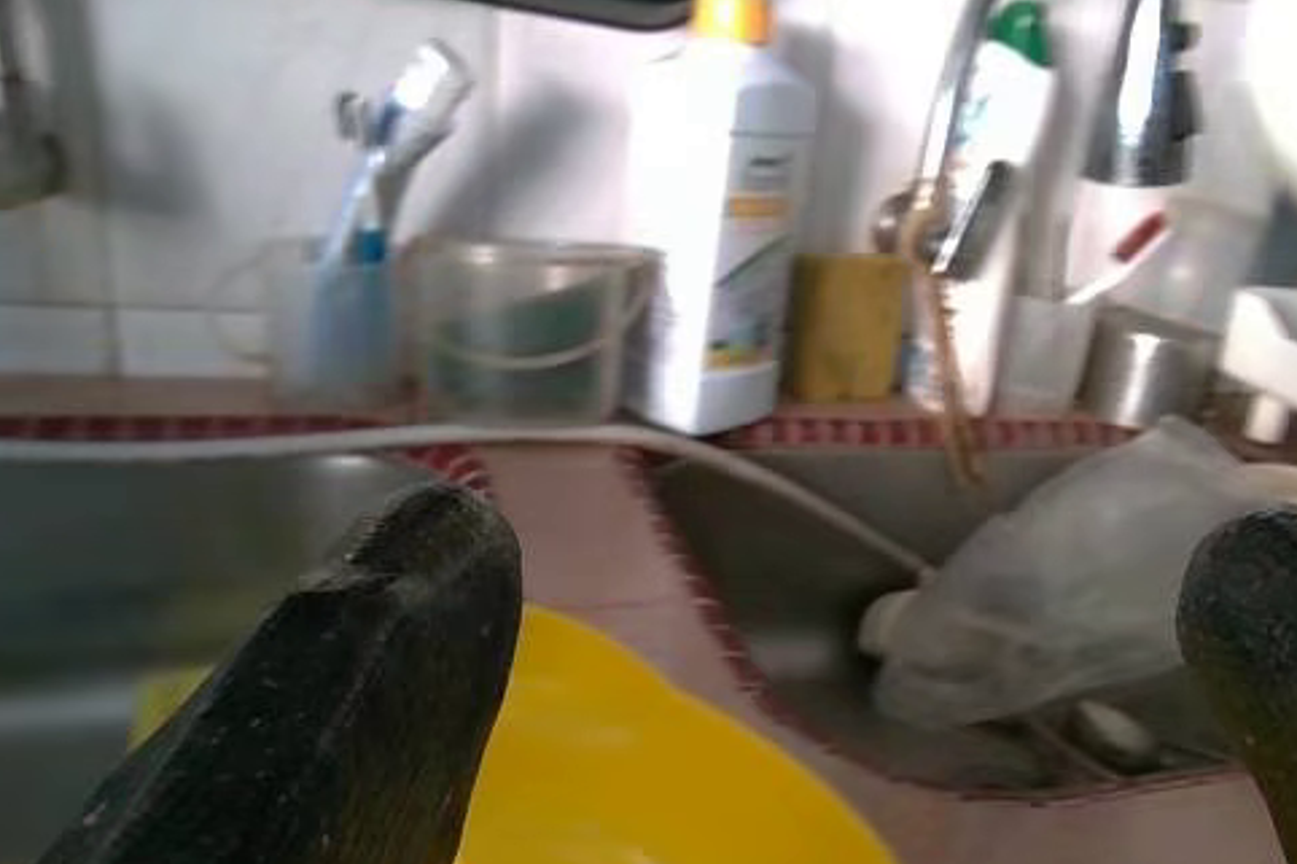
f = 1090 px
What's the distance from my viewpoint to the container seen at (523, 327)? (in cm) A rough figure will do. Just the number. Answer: 52
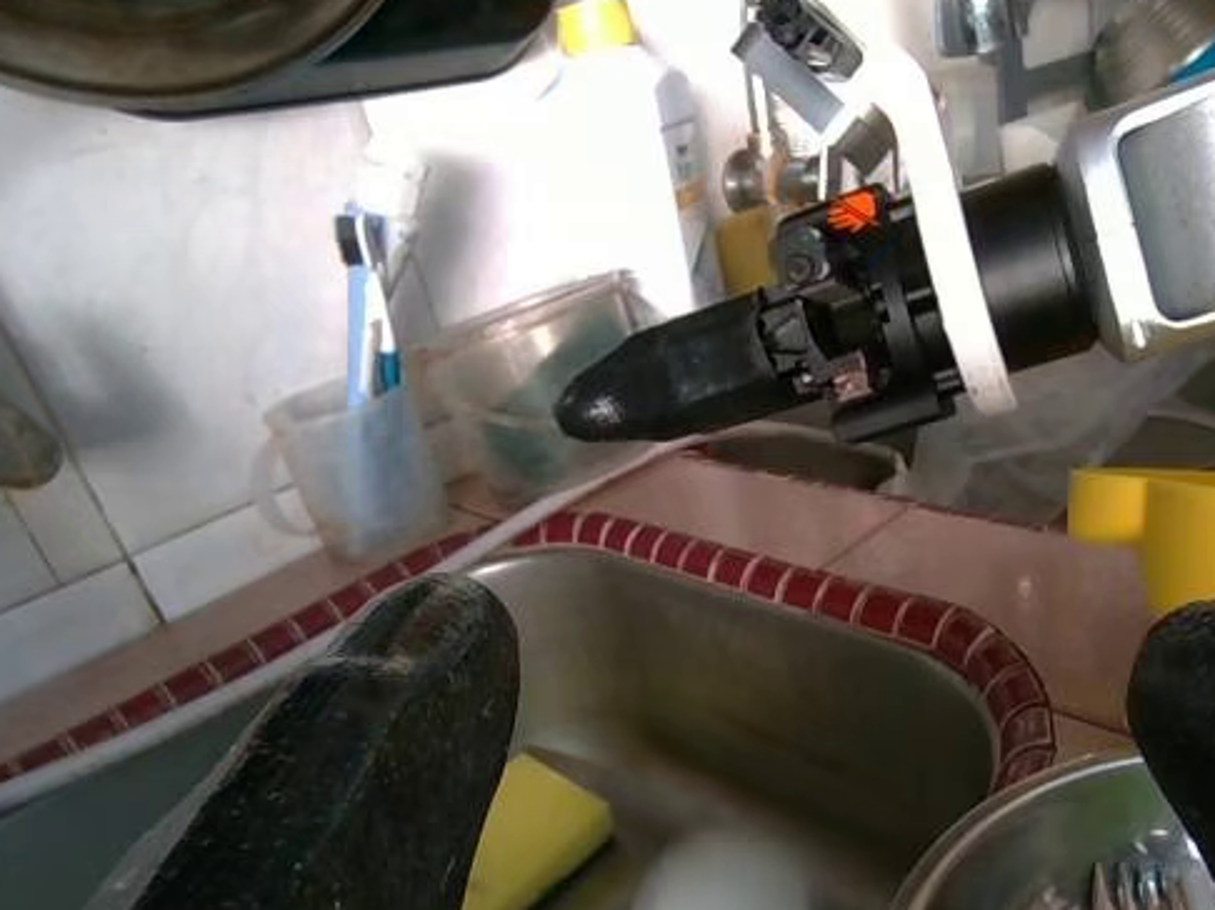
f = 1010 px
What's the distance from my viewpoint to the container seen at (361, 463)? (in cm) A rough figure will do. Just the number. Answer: 48
